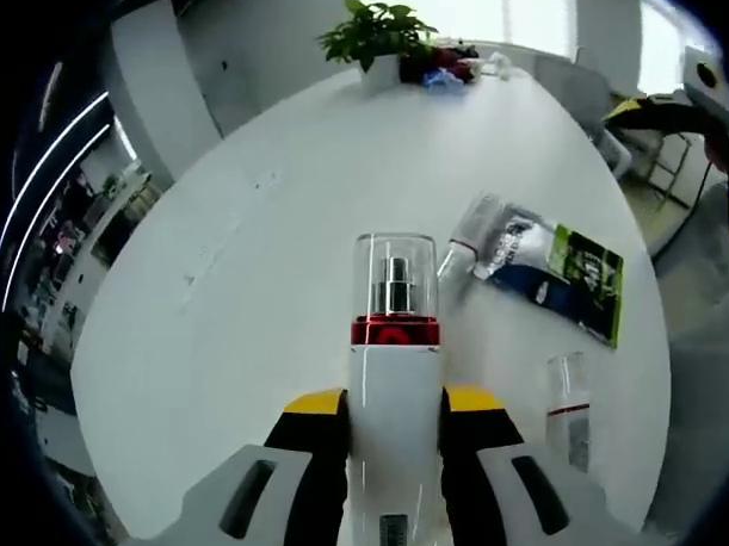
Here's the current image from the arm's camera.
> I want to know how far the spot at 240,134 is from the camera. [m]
approximately 0.740 m
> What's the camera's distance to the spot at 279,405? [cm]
approximately 18.1 cm
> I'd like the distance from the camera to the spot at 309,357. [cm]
approximately 20.2 cm
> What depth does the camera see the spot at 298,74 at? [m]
approximately 1.797 m
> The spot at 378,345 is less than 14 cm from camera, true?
yes
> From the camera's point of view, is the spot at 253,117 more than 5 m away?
no
